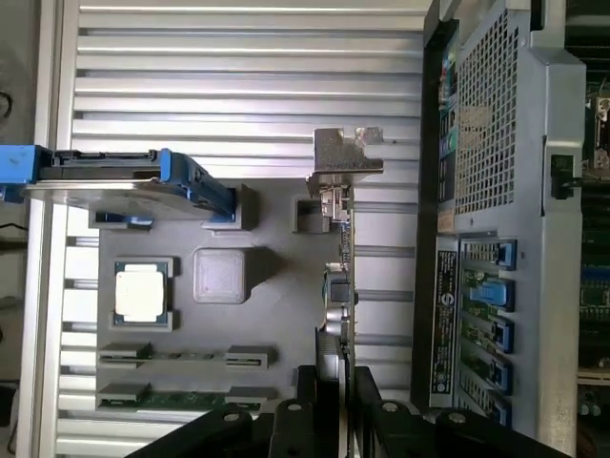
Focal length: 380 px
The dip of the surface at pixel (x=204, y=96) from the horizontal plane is 0 degrees.
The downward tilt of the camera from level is 86 degrees.
